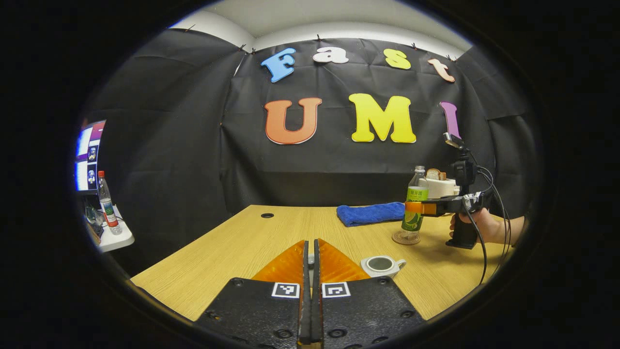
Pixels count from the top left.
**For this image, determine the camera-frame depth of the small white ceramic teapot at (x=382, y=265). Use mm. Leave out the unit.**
194

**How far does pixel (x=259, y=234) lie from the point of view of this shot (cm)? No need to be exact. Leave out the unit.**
43

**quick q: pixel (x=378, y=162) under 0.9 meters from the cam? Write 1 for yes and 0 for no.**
1

